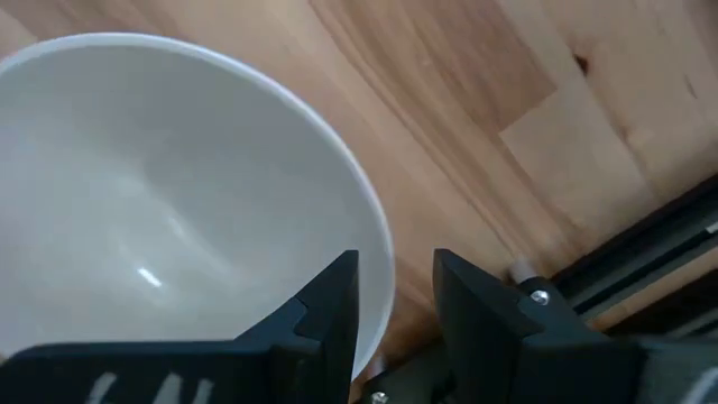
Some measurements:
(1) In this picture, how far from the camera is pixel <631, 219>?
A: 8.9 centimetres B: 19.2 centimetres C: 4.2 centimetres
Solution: B
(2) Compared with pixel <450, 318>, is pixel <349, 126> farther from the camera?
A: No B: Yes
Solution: B
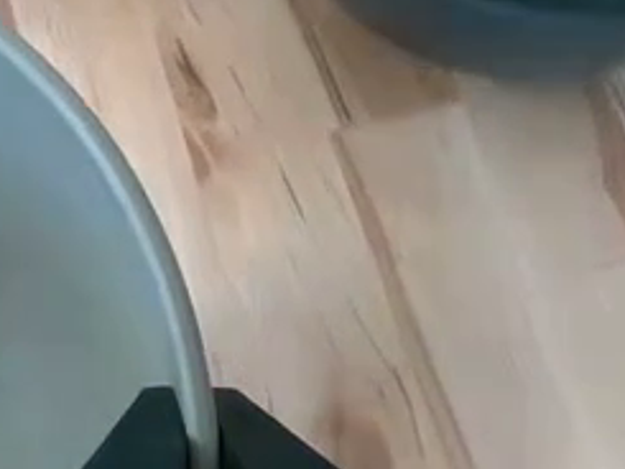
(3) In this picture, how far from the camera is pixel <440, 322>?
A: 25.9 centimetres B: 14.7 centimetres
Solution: A
